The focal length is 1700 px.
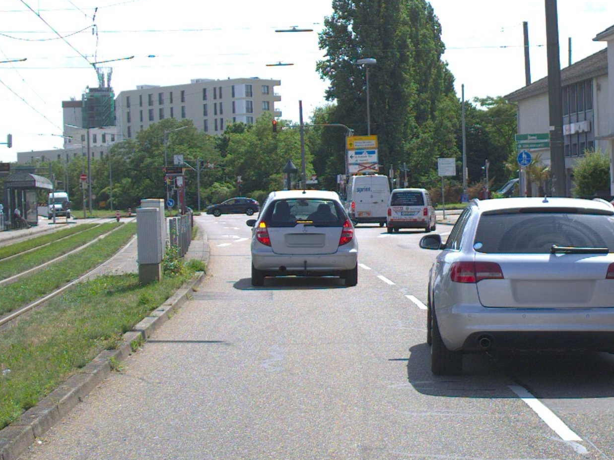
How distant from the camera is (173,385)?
13.4 meters

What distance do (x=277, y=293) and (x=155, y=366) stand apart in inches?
396

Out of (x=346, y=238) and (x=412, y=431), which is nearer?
(x=412, y=431)

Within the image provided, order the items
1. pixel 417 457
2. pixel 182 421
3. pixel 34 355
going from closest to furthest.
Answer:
pixel 417 457 → pixel 182 421 → pixel 34 355

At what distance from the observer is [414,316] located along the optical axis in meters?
20.1

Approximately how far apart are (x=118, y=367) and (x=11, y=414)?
2.81m

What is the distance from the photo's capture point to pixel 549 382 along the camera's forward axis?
13528mm

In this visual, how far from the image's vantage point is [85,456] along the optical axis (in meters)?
9.89

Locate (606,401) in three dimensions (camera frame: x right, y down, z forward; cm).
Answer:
(218, 124, 1235)

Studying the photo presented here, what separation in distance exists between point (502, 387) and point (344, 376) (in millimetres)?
1426

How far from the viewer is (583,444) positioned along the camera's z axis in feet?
33.9

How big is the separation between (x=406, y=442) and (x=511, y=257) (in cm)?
261

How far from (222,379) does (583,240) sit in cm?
331

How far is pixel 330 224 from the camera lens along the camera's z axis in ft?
89.2

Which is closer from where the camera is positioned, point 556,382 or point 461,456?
point 461,456

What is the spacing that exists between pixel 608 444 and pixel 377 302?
12612 mm

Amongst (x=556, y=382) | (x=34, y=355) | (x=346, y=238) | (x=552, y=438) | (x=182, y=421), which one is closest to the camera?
(x=552, y=438)

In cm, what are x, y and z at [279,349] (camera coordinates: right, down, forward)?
(-27, 114, 1634)

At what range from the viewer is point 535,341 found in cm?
1253

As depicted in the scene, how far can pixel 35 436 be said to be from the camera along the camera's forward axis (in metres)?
10.0

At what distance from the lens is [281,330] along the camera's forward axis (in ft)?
60.4

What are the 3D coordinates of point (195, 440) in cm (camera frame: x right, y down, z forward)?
(-69, 129, 1052)
